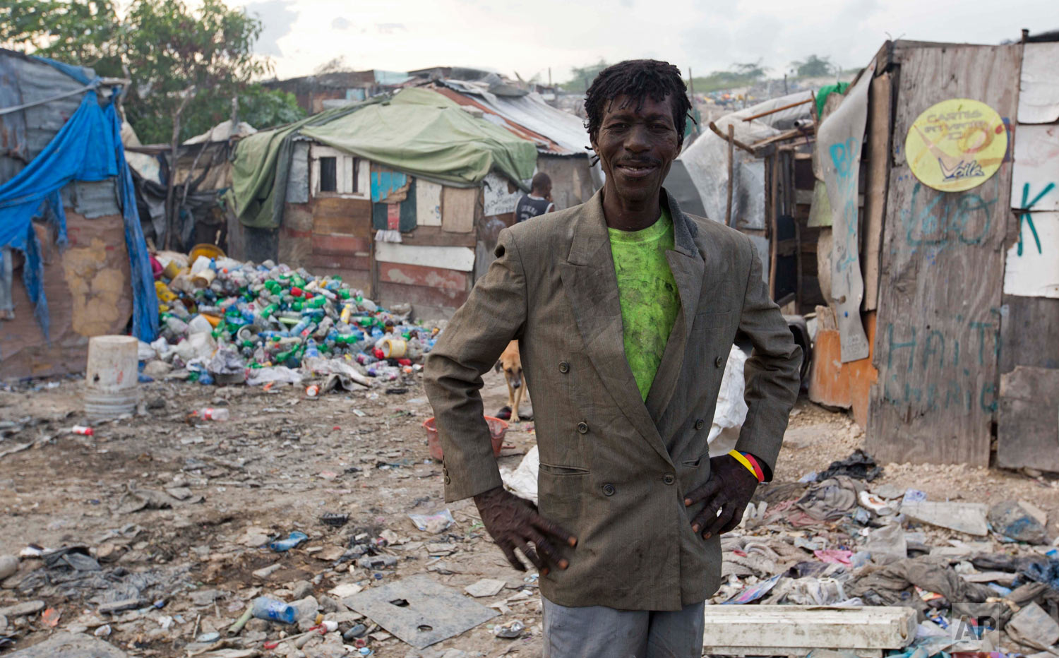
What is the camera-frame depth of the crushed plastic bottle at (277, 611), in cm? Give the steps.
Edges: (252, 605), (297, 614)
Actual size across the view: about 20.4 cm
Size in the image = sqrt((297 - 252)^2 + (614 - 605)^2) = 46 px
Focal length: about 840 px
Depth = focal length * actual size / size in the image = 840 * 20.4 / 46 = 372.5 cm
